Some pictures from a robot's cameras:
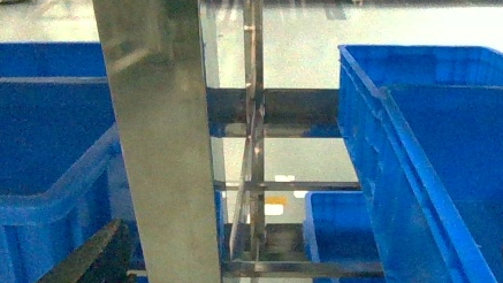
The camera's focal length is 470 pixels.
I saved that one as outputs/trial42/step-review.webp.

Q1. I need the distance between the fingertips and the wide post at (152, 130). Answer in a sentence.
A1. Measured from the fingertips, the wide post at (152, 130) is 10.8cm away.

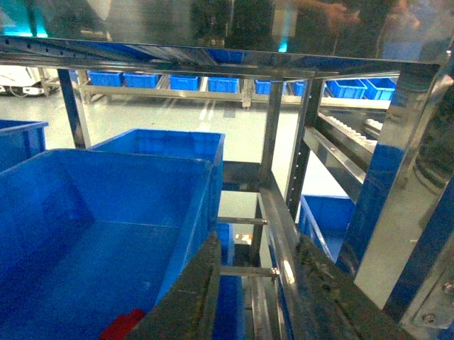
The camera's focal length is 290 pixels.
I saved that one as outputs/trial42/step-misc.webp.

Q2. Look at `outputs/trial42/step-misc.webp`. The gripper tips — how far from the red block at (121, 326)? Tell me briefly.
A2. The red block at (121, 326) lies roughly 34.5cm from the fingertips.

